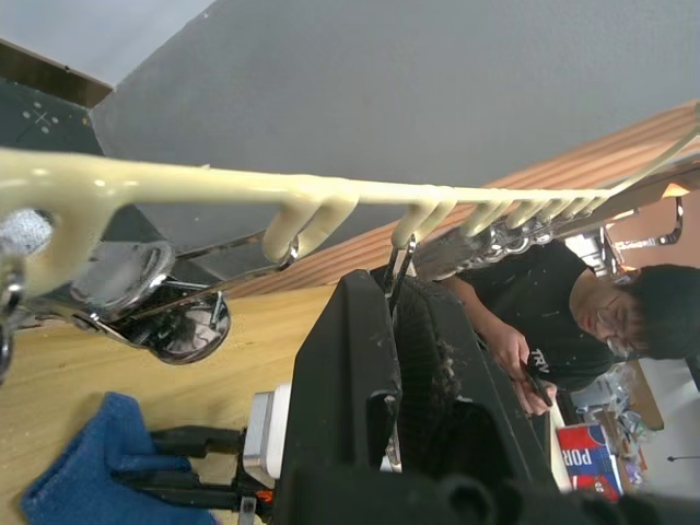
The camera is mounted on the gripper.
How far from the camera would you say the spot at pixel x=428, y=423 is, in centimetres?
Around 6.4 cm.
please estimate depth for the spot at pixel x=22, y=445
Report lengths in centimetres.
Roughly 25.0 cm.
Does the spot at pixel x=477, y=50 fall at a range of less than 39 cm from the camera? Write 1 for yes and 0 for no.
0
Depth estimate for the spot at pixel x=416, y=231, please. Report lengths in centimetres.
Close to 9.7 cm.
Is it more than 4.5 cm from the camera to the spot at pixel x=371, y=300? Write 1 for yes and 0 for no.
1
